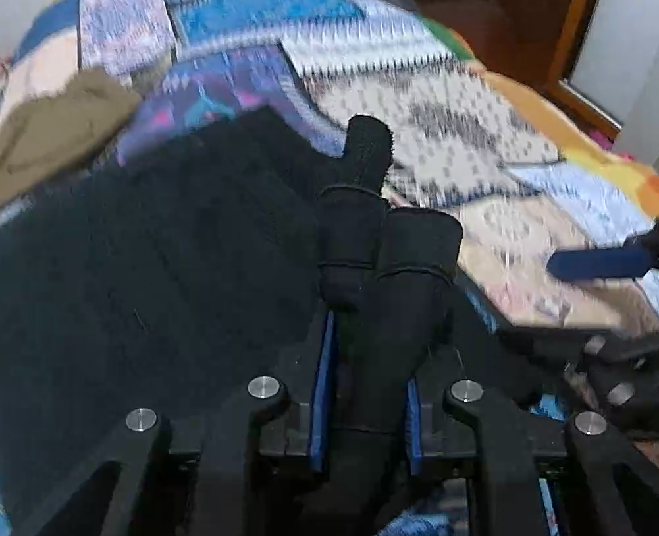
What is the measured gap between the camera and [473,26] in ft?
5.605

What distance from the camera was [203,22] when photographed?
1.749 ft

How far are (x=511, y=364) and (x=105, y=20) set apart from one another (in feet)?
2.507

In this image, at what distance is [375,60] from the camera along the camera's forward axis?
1.456 ft

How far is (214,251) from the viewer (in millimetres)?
175

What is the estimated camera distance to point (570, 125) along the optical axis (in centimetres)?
40.2

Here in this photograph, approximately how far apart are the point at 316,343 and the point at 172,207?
126 millimetres

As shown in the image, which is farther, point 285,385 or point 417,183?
point 417,183

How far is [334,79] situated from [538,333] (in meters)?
0.368

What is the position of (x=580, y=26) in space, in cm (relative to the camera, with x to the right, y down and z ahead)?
(86.8, -81.9, 102.0)

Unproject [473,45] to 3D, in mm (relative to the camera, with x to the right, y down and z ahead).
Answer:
(655, -1020, 1580)

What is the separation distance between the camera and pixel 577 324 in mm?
170

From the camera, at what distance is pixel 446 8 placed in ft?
5.968

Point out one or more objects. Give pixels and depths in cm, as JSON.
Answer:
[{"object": "black pants", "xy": [138, 260], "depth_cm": 16.6}, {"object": "patchwork bedspread", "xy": [434, 116], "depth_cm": 37.4}]

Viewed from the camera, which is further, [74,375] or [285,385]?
[74,375]

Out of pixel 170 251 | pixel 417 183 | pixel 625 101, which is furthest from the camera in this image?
pixel 625 101

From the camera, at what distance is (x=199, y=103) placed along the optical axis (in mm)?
360

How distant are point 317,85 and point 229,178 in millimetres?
257
